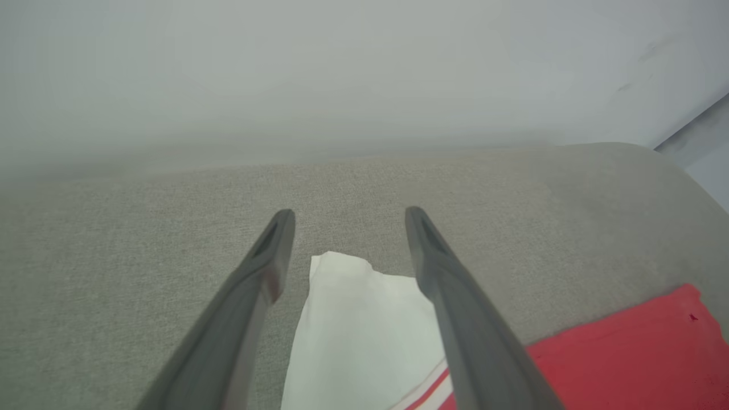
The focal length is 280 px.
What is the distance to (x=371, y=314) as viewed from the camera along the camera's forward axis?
0.222 metres

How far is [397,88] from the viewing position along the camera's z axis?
1.448ft

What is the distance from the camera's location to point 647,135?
0.706m

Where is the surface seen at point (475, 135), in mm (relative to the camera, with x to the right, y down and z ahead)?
(228, -122, 567)

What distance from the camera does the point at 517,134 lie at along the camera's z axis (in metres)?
0.593

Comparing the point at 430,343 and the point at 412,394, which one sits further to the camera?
the point at 430,343

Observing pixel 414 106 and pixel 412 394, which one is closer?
pixel 412 394

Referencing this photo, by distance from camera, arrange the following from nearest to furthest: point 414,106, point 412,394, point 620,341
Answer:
1. point 412,394
2. point 620,341
3. point 414,106

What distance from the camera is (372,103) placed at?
45.3cm

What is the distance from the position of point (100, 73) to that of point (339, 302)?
1.324 feet

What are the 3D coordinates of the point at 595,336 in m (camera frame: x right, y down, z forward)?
(0.208, 0.127, 0.242)

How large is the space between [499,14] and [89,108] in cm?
57.5

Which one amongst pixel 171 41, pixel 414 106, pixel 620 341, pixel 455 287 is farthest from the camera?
pixel 414 106

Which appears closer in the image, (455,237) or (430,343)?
(430,343)

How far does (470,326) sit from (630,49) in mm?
673

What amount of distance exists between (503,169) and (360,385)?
1.040 ft

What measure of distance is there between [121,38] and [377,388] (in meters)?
0.443

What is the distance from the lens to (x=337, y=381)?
0.190 m

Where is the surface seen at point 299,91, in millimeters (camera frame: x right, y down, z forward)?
(-93, -152, 412)

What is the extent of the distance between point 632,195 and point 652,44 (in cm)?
30.7

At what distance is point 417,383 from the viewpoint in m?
0.197

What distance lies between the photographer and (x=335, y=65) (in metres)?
0.390

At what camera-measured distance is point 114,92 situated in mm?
355
